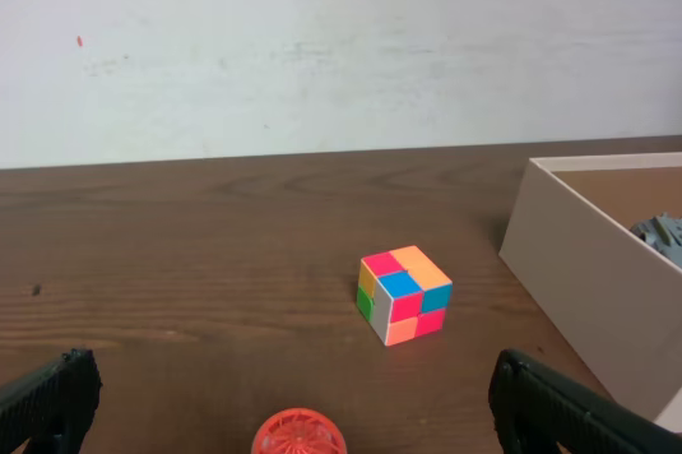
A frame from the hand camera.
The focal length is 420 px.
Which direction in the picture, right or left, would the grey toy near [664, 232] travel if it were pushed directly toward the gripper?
left
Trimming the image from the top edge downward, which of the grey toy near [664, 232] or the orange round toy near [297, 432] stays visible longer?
the orange round toy
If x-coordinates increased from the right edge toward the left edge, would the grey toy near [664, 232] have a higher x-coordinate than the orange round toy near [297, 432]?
no
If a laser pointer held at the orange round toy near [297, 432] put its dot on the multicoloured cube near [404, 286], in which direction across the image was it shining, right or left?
right
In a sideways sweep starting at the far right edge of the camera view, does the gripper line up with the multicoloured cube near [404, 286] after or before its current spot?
before
